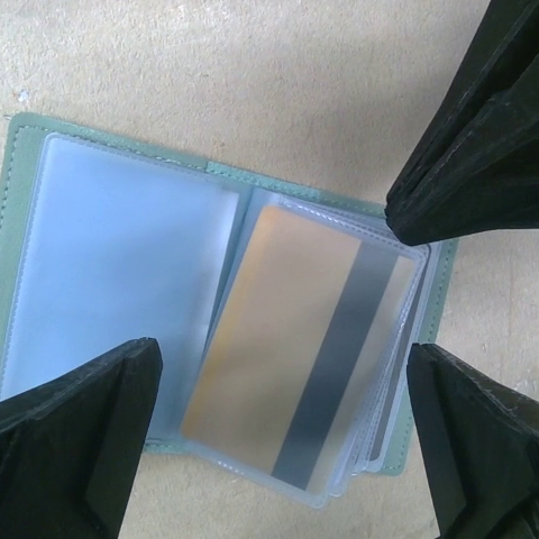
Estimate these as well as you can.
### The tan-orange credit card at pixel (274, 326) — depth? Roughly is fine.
The distance from the camera to the tan-orange credit card at pixel (274, 326) is 6 inches.

